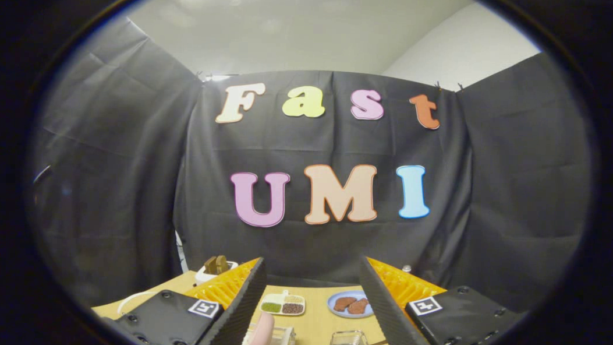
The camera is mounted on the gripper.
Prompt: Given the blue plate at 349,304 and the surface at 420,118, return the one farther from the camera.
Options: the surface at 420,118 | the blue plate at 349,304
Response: the surface at 420,118

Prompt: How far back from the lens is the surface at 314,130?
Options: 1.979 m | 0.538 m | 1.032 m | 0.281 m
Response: 1.032 m

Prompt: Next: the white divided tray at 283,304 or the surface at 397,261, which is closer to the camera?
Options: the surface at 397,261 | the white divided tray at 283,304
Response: the white divided tray at 283,304

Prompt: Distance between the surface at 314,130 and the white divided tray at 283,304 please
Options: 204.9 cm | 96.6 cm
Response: 96.6 cm

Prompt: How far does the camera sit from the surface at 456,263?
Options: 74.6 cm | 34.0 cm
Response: 74.6 cm

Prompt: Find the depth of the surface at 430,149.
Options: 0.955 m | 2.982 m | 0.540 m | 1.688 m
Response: 0.955 m

